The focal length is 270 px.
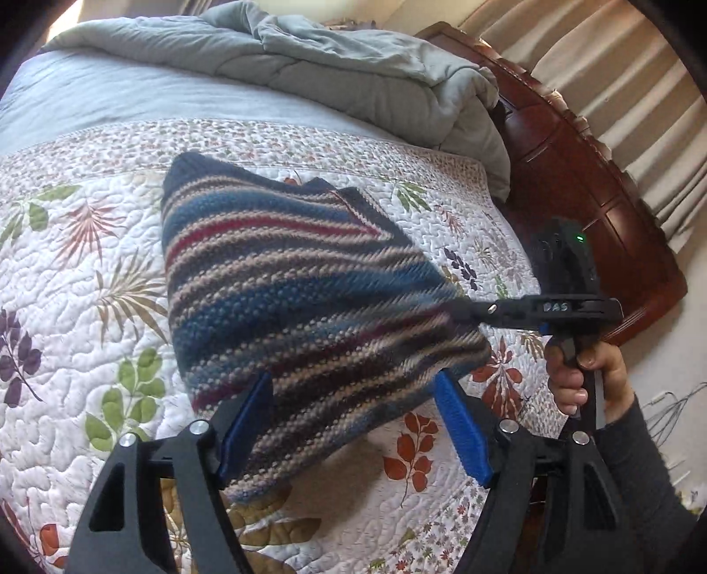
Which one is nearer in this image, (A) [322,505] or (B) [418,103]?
(A) [322,505]

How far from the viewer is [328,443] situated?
143mm

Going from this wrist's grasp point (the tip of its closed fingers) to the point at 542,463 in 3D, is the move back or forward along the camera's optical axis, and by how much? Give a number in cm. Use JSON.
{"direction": "back", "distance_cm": 7.1}

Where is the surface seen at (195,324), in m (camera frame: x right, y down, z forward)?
(-0.087, 0.013, 0.131)

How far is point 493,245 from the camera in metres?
0.60

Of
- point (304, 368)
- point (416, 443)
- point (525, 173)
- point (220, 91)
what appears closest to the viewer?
point (304, 368)

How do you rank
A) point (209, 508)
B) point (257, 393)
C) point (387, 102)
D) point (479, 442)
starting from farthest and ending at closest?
point (387, 102) > point (257, 393) > point (479, 442) > point (209, 508)

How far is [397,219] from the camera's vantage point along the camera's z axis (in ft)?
1.37

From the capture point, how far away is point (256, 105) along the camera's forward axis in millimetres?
429

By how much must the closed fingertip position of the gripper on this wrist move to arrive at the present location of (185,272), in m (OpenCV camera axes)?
(-0.103, -0.052, 0.014)

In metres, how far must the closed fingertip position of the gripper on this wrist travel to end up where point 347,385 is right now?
0.04

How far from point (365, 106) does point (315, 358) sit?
672 mm

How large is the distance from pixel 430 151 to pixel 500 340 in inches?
21.09

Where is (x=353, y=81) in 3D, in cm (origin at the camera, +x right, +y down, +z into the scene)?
(0.2, -54.7, 51.0)

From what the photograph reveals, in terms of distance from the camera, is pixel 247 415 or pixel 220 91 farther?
pixel 220 91

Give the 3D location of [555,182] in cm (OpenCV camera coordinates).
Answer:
(74.0, -43.1, 71.1)

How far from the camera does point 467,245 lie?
51.5cm

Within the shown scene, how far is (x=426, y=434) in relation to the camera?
24.6 centimetres

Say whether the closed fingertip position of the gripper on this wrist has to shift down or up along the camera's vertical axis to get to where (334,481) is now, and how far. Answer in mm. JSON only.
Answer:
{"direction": "down", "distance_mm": 112}

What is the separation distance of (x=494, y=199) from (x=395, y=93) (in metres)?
0.51

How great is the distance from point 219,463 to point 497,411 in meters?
0.38

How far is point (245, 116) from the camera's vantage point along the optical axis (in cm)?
39.1

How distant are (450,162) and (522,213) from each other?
1.262 feet

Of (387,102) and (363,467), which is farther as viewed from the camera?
(387,102)

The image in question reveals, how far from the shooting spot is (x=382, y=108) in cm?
56.9

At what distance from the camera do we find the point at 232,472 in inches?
2.57

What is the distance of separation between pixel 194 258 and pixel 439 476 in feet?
0.97
